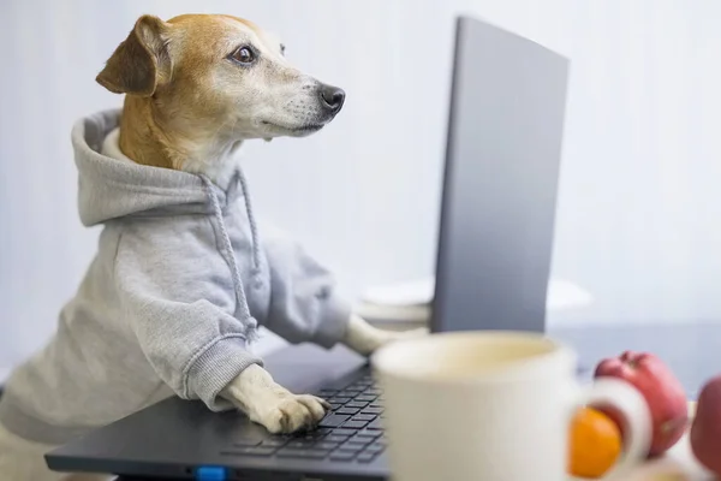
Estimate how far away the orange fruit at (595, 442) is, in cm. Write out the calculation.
Opposite edges: (592, 407), (592, 478)
Actual size ~ 4.0 cm
Size in pixels = 478 - 407 = 71 px
Focal length ~ 1410 px
Depth = focal length * actual size / size in pixels = 1410 * 4.0 / 71 = 79.4 cm
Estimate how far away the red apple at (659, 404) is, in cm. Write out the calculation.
Opposite edges: (603, 358), (666, 450)
Actual size ~ 6.9 cm
Size in pixels = sqrt((666 - 603)**2 + (450 - 358)**2) = 112 px
Depth = focal length * actual size / size in pixels = 1410 * 6.9 / 112 = 86.9 cm
